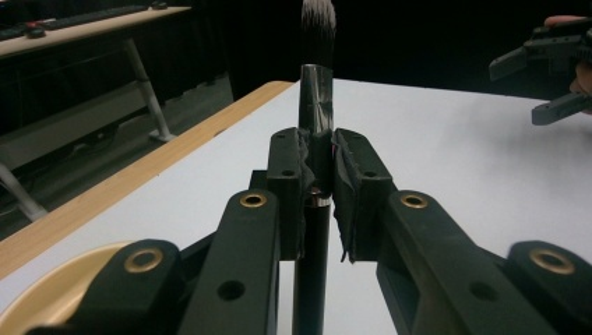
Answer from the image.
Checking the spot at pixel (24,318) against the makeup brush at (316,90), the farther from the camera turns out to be the spot at pixel (24,318).
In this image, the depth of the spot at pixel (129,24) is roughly one hundred five centimetres.
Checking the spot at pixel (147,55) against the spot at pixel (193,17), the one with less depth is the spot at pixel (193,17).
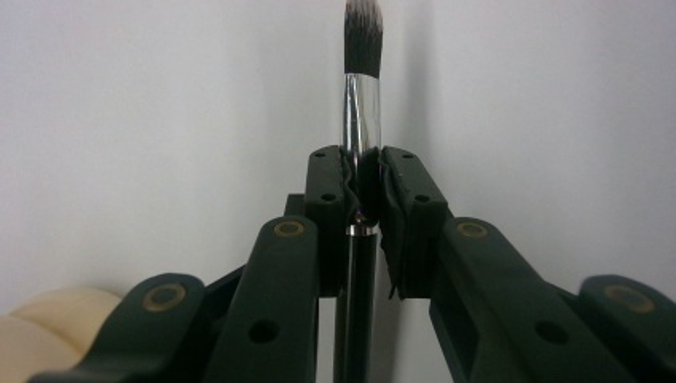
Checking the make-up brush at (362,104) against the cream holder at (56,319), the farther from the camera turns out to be the cream holder.
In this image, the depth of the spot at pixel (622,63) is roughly ten centimetres.
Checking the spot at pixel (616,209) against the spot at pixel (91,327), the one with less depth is the spot at pixel (616,209).
